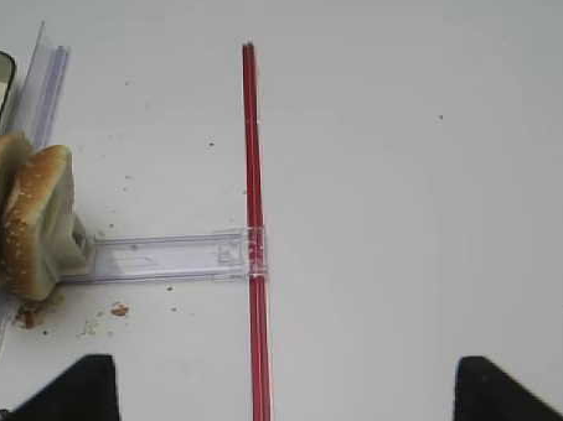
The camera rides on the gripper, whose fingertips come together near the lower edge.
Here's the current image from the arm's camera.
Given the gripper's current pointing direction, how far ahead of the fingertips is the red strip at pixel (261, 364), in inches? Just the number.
8.2

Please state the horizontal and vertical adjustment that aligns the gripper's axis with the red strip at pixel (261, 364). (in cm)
left 1.4 and down 13.0

